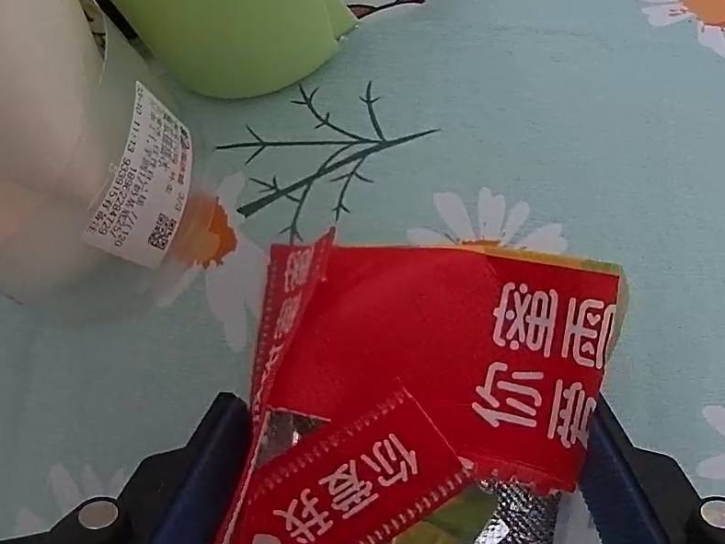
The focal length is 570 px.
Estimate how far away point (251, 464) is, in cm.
10.1
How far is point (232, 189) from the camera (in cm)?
15.0
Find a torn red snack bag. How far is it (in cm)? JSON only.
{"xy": [497, 342], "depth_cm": 10.7}
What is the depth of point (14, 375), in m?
0.135
